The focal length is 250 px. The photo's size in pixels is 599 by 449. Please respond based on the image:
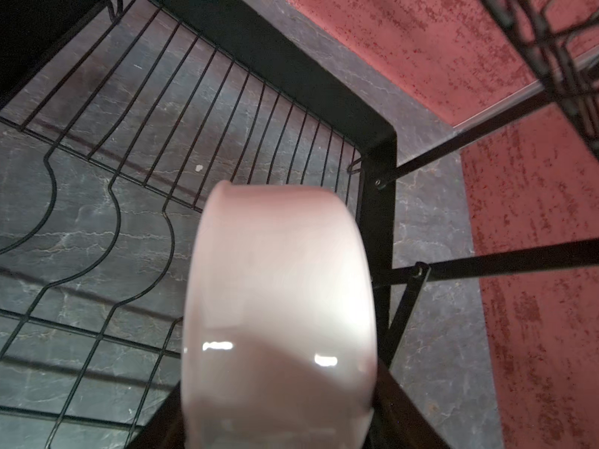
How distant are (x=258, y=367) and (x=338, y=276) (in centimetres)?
3.1

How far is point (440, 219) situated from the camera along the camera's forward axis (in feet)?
1.36

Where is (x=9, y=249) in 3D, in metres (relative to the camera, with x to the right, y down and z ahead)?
(-0.157, 0.013, 0.125)

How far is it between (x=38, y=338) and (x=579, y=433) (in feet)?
1.89

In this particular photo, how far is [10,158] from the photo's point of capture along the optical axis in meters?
0.15

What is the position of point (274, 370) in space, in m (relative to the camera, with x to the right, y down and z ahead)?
(-0.006, 0.034, 0.064)

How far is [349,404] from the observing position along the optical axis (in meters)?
0.07

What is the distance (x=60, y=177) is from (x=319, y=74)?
0.730ft

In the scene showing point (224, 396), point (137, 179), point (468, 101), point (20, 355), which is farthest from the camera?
point (468, 101)

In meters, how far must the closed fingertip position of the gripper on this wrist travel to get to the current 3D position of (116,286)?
0.14

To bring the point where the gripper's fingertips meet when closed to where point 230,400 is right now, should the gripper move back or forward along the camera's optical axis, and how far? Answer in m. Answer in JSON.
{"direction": "back", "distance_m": 0.034}

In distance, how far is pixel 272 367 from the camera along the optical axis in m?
0.06

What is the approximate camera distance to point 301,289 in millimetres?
71

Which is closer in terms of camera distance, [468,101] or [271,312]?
[271,312]

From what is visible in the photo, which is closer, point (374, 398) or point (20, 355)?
point (374, 398)

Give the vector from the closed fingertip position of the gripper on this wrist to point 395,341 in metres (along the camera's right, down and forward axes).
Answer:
(0.073, 0.026, 0.085)

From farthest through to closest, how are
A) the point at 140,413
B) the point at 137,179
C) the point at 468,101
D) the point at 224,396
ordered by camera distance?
the point at 468,101
the point at 137,179
the point at 140,413
the point at 224,396

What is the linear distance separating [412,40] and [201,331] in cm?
50.3

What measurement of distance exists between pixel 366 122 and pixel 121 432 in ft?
1.02

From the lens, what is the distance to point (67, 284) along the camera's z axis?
150 millimetres

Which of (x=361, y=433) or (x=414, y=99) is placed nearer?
(x=361, y=433)

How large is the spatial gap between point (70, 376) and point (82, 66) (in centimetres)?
20.7

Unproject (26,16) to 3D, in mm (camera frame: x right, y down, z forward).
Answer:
(-147, -105, 122)

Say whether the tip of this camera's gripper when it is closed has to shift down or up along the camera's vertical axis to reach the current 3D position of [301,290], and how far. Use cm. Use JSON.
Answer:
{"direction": "up", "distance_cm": 3.1}

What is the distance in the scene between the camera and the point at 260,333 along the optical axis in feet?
0.21

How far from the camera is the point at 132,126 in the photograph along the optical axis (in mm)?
192

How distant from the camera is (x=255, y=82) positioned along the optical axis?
0.890 feet
